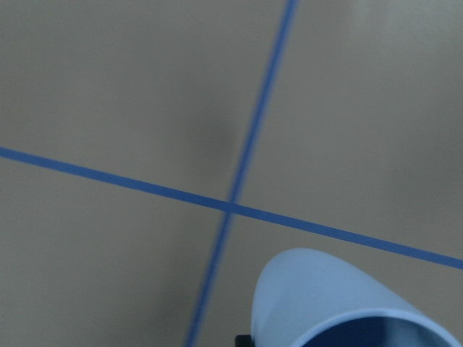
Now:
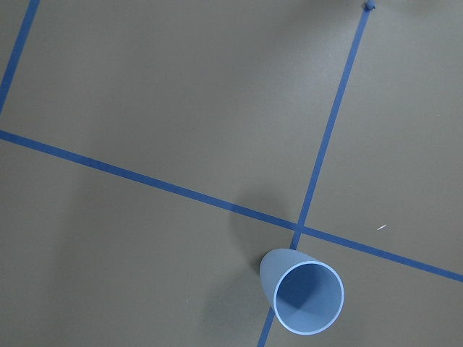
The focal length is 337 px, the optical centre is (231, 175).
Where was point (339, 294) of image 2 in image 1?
out of view
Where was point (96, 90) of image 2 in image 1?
[343, 150]
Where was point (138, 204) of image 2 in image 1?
[394, 279]
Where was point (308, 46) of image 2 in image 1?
out of view
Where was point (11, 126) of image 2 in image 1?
[255, 202]
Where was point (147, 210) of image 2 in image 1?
[404, 284]
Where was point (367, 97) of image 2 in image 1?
out of view
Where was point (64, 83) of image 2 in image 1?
[308, 147]
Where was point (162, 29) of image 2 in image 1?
[416, 68]
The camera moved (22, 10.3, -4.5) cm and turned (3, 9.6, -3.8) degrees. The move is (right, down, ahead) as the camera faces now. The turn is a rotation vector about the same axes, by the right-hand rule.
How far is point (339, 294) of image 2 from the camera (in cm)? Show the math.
Same point in image 1: out of view, so can't triangulate
Depth ≈ 36.2 cm
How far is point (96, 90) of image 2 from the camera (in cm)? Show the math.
Same point in image 1: (343, 150)
Lens distortion: small
Corrected for the turn = (343, 150) rotated by (-3, -9.6, 3.8) degrees = (284, 174)
Parallax in x = 284 - 96 = 188 px
Pixels from centre = 284 - 231 = 53 px
Depth = (focal length × move right - pixels from centre × move ahead) / parallax = (337 × 22 - 53 × (-4.5)) / 188 = (7414 - (-238.5)) / 188 = 7652.5 / 188 = 40.7 cm
